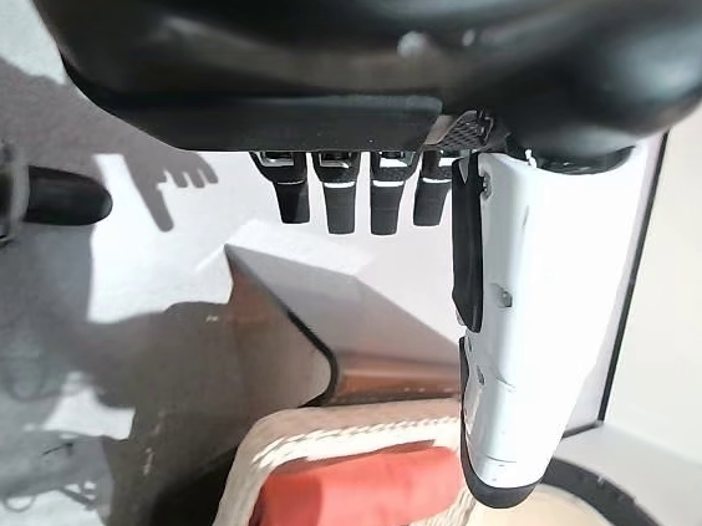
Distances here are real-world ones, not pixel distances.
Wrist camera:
Let me check the distance from point (92, 307) to point (428, 374).
Answer:
~16.6 inches.
Say the depth of point (273, 481).
Answer:
~11.6 inches.
Please determine whether point (428, 374) is closer to the camera than point (110, 194).
Answer:
Yes.
hey which is further back, point (30, 61) or point (295, 337)
Answer:
Point (295, 337).
